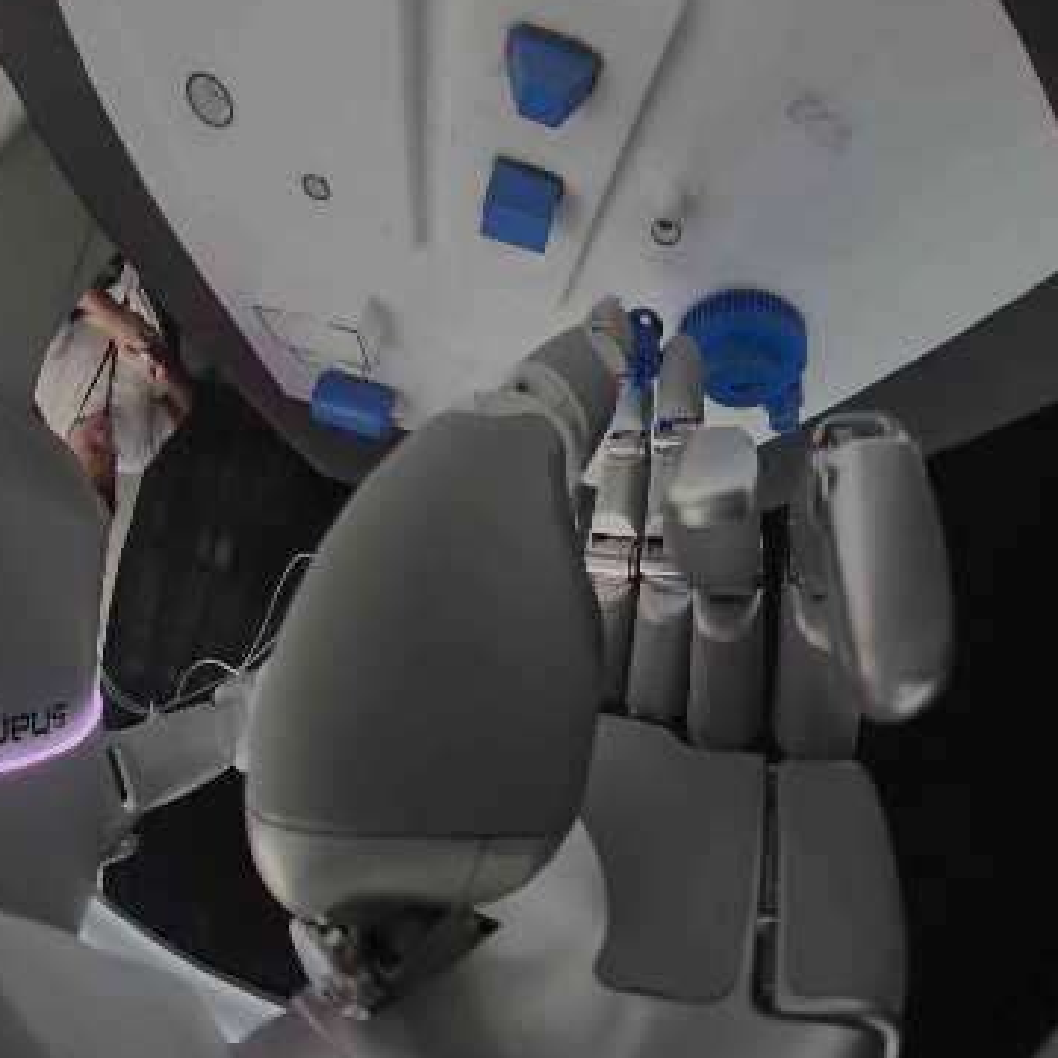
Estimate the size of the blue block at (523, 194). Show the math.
True size ≈ 2.0 cm
Edge pixels: (510, 242), (531, 168)
Size in pixels = √((531 - 510)² + (242 - 168)²) = 77 px
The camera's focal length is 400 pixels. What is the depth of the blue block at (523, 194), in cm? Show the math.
Distance = focal length · true size / size in pixels = 400 · 2.0 / 77 = 10.4 cm
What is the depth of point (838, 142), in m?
0.079
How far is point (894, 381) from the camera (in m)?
0.144
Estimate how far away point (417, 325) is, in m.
0.205
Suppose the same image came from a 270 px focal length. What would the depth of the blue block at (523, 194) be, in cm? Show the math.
Distance = focal length · true size / size in pixels = 270 · 2.0 / 77 = 7.0 cm
